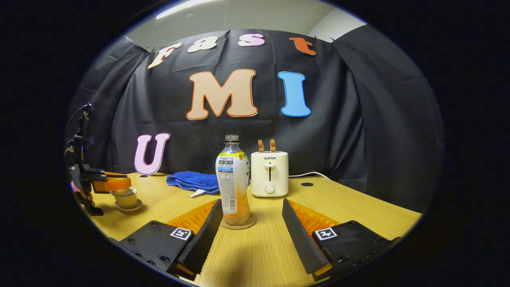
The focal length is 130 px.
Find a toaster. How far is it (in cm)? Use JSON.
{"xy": [269, 162], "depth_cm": 38.1}
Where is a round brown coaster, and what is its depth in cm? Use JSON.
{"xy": [252, 219], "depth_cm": 24.7}
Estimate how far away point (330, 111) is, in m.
0.564
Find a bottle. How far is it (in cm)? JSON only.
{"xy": [232, 164], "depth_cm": 20.7}
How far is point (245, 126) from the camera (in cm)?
63.0
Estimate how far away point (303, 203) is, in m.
0.327
